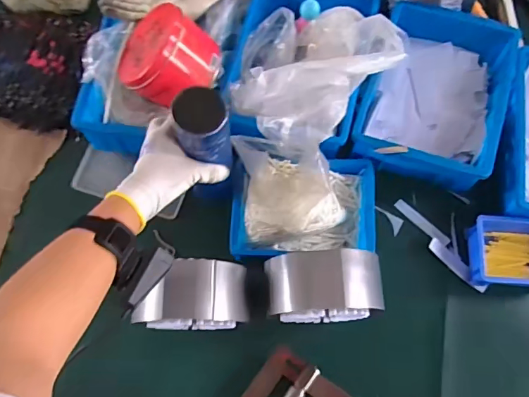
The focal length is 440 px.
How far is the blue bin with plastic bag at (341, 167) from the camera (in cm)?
61.2
